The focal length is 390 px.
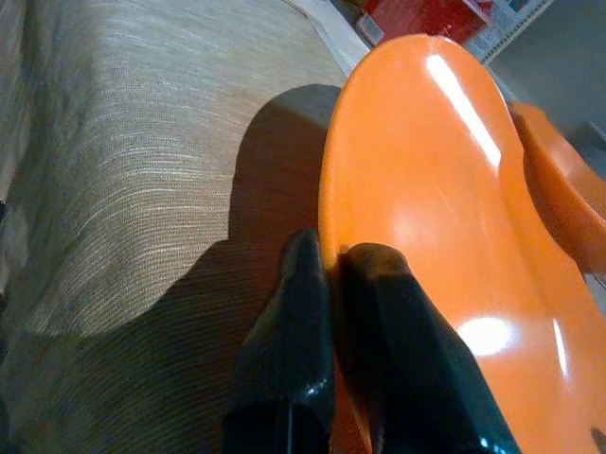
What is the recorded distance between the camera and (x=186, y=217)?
0.118 m

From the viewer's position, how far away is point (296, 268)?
79 mm

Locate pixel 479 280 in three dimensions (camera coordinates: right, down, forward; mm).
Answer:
(75, 23, 168)

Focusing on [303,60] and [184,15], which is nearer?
[184,15]

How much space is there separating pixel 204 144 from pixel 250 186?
23mm

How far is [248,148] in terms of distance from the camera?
0.152 metres

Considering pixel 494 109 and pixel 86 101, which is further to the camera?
pixel 494 109

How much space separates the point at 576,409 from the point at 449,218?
0.348 ft

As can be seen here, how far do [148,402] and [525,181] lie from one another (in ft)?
0.744

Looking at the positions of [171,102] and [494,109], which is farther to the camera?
[494,109]

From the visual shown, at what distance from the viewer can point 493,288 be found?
0.176 meters

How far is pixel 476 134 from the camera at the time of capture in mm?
210

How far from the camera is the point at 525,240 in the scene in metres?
0.213

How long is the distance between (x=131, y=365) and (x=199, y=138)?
8.3 cm

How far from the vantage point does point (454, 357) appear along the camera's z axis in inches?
2.41

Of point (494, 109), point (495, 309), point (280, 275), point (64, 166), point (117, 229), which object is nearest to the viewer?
point (280, 275)

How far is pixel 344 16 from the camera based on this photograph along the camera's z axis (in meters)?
0.401

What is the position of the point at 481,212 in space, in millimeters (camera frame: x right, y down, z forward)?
(89, -8, 196)

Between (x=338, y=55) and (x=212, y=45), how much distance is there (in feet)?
0.459

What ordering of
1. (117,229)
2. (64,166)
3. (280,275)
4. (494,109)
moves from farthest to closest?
(494,109), (64,166), (117,229), (280,275)

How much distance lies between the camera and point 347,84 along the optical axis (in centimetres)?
12.5

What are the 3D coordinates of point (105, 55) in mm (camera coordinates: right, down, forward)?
(-78, -67, 147)
